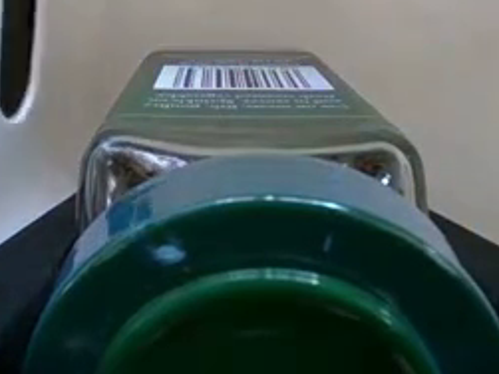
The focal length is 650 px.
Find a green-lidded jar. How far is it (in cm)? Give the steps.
Location: (269, 325)
Edge pixels: (47, 303), (485, 300)
Apparent span = √((485 - 47)² + (303 - 300)²) = 438 px
Physical span ≈ 4.1 cm
Distance = focal length · physical span / apparent span = 650 · 4.1 / 438 = 6.1 cm
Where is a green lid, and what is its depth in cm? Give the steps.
Location: (269, 365)
Edge pixels: (100, 363), (432, 363)
Apparent span = 432 - 100 = 332 px
Physical span ≈ 3.1 cm
Distance = focal length · physical span / apparent span = 650 · 3.1 / 332 = 6.1 cm
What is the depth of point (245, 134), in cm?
8.3
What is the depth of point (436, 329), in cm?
6.1
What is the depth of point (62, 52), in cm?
17.5
